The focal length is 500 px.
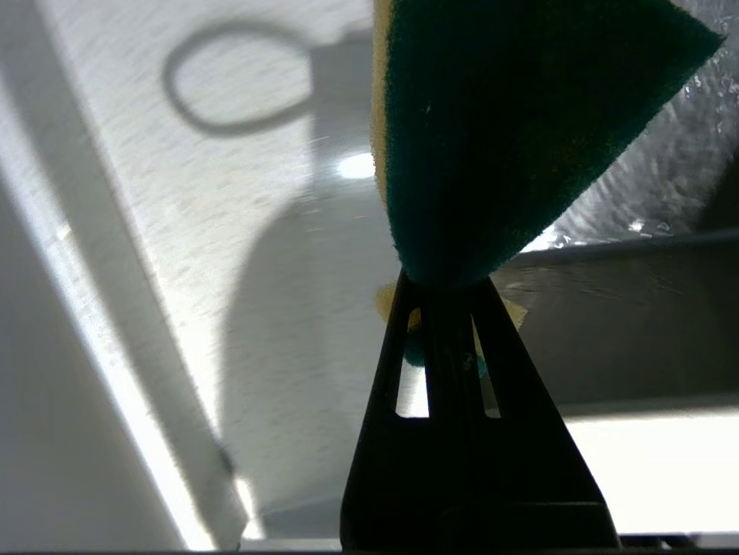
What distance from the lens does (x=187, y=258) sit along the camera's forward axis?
0.906 ft

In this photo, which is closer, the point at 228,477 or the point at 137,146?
the point at 137,146

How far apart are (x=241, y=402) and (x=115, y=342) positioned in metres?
0.09

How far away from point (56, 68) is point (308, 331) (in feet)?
0.56

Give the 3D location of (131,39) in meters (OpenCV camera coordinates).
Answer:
(-0.106, -0.106, 0.230)

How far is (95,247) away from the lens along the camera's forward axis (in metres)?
0.25

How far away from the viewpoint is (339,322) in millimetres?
283

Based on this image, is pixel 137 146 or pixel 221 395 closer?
pixel 137 146

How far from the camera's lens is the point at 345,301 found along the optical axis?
276mm

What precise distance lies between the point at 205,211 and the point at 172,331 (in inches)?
3.05

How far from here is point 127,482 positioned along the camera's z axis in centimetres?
28.2

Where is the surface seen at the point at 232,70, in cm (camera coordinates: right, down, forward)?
(-6.1, -9.3, 23.0)

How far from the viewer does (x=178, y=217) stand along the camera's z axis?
0.872ft

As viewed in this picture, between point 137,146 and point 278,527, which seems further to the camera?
point 278,527

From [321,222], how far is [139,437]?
157mm

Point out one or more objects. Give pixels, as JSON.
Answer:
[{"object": "sponge", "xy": [493, 131]}]

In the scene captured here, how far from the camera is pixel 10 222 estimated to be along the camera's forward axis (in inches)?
8.71

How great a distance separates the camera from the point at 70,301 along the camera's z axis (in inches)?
9.58
